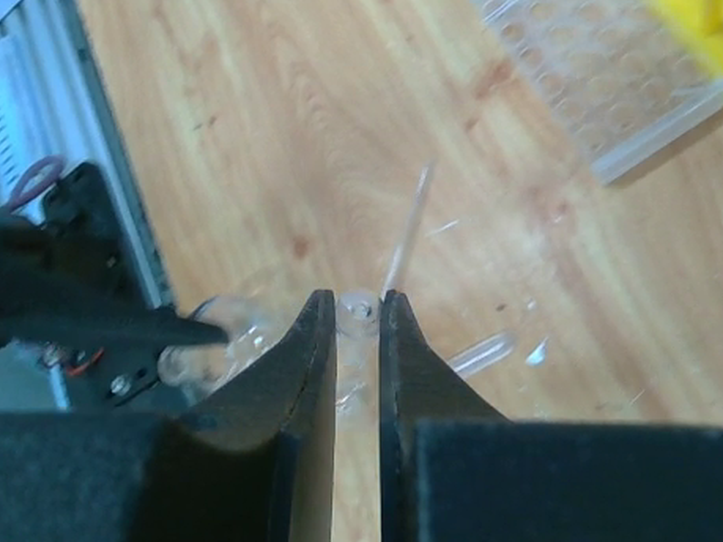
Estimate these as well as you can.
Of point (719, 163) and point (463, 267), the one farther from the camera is point (463, 267).
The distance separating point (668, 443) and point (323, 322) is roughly 0.09 m.
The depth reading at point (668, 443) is 0.03 m.
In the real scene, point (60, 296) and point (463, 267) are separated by 0.23 m, point to point.
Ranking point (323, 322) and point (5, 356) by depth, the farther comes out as point (5, 356).
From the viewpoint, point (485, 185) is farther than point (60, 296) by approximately 0.17 m.
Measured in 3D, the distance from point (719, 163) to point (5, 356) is 0.58 m.
